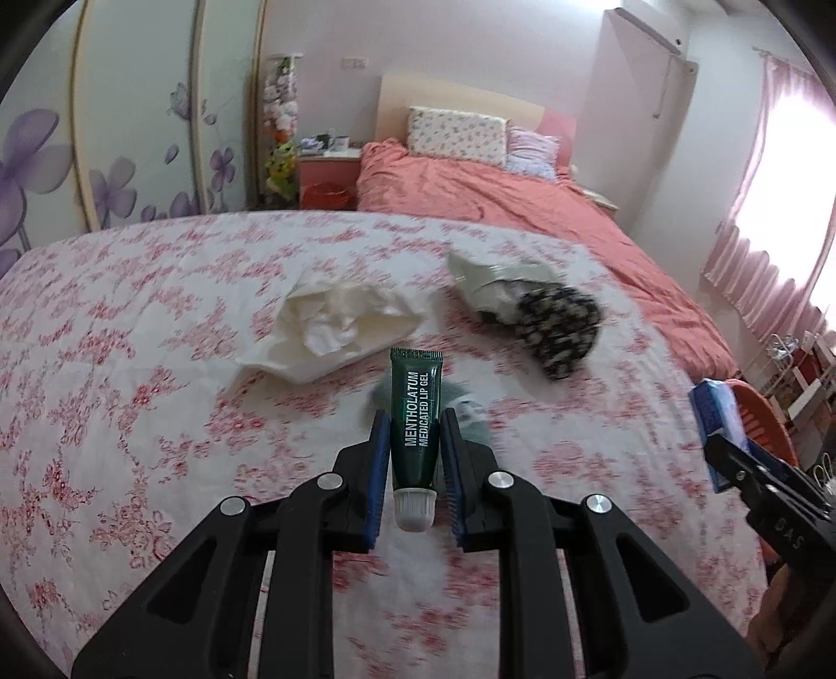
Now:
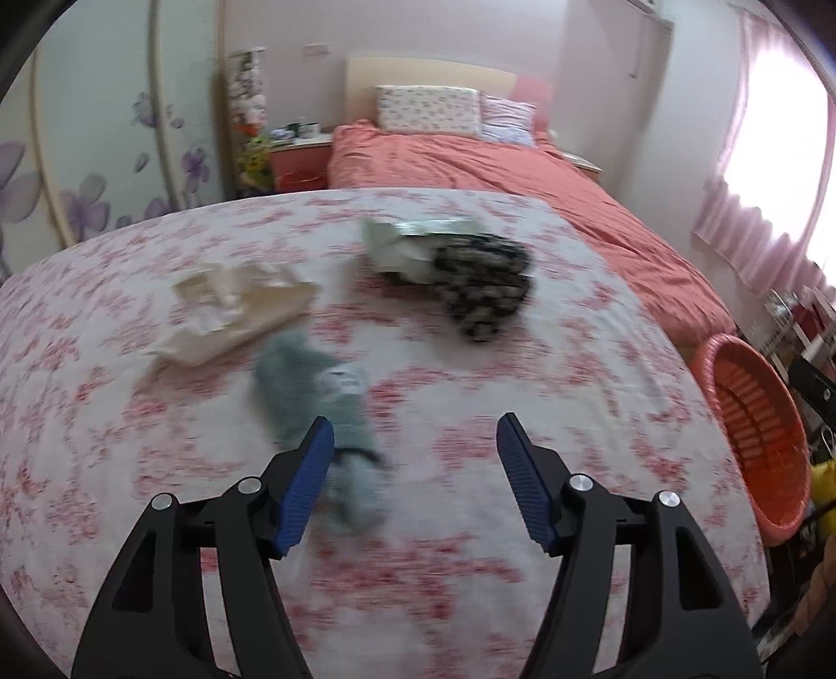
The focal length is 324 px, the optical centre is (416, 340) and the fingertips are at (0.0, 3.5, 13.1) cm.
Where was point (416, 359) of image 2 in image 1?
[509, 391]
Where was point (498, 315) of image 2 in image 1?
[573, 357]
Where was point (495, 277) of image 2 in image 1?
[576, 325]
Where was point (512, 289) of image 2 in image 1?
[588, 337]
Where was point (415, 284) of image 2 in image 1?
[503, 324]
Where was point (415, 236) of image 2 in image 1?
[507, 281]
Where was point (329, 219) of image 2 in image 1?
[404, 246]
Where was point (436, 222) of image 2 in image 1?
[515, 267]
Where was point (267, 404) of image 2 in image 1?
[385, 426]
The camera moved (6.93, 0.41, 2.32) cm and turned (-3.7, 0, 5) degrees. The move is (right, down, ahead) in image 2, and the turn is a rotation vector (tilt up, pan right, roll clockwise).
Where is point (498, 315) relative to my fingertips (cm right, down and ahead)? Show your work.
Match in image 1: (573, 357)
Lens distortion: too large to triangulate
Depth ≈ 20.6 cm
Right of the camera = (x - centre x) × depth / focal length = (498 - 416) × 20.6 / 324 = 5.2 cm
Down from the camera = (y - centre y) × depth / focal length = (315 - 340) × 20.6 / 324 = -1.6 cm
Offset = (right, down, depth) - fingertips = (5.2, -1.6, 20.6) - (0.0, 3.5, 13.1) = (5.2, -5.1, 7.5) cm
Between the fingers? no
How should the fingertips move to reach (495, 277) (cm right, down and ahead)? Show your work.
Match in image 1: (576, 325)
Lens distortion: too large to triangulate
Depth ≈ 20.0 cm
Right of the camera ≈ 5.0 cm
Down from the camera ≈ -4.1 cm
Offset = (right, down, depth) - fingertips = (5.0, -4.1, 20.0) - (0.0, 3.5, 13.1) = (5.0, -7.6, 6.9) cm
Between the fingers? no
